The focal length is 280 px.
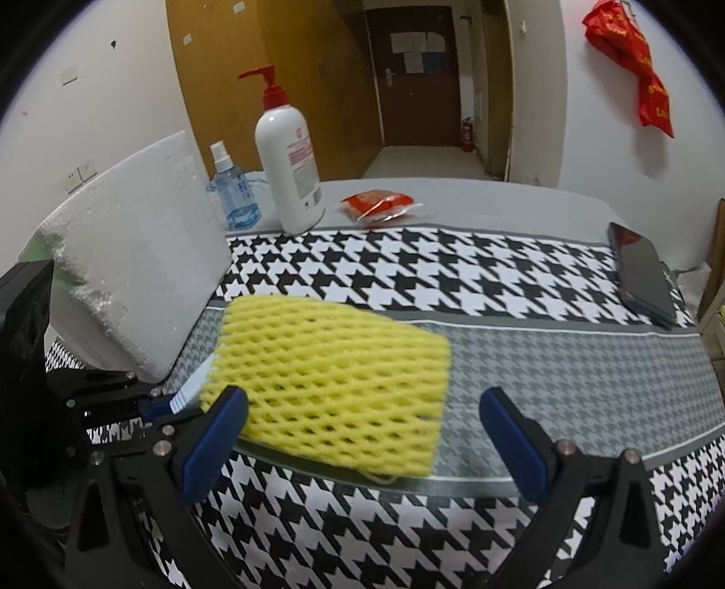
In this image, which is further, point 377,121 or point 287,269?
point 377,121

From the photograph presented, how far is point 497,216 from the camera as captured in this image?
0.924 ft

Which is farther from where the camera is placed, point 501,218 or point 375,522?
point 501,218

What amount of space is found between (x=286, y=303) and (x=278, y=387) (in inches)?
1.70

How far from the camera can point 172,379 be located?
18.1 cm

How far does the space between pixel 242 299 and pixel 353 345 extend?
7.0 centimetres

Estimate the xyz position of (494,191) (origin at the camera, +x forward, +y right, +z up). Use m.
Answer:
(0.327, 0.179, 0.160)

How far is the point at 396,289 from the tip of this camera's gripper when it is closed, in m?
0.106

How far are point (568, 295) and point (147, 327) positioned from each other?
0.337m

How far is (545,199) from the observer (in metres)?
0.307

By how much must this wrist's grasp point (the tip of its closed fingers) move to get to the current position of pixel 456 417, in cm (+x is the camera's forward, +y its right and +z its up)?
(1.1, 5.1, -2.4)

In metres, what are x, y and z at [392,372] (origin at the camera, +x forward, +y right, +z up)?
(0.109, 0.012, -0.026)

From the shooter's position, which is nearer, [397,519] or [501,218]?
[397,519]

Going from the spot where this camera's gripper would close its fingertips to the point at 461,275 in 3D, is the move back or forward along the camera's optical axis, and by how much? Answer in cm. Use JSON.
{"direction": "forward", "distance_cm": 9.0}

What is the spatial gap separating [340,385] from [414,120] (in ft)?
12.429

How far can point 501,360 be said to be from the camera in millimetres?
160

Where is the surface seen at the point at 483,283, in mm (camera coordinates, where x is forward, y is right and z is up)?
(210, 97, 20)

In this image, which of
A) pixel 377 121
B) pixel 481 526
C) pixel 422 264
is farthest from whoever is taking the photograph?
pixel 377 121

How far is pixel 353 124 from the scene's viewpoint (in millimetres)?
2074

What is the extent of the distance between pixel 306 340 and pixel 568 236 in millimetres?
301

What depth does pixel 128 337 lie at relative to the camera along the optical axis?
14.3cm

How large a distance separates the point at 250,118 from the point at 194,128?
0.408 metres

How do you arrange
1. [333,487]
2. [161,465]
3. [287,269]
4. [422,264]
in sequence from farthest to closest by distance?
1. [287,269]
2. [422,264]
3. [333,487]
4. [161,465]

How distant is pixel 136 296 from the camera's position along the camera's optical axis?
149mm

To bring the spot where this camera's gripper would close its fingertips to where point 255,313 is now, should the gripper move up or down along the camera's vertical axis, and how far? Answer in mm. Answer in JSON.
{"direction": "up", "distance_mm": 34}

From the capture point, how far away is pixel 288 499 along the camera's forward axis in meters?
0.118

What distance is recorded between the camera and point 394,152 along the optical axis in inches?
119.11
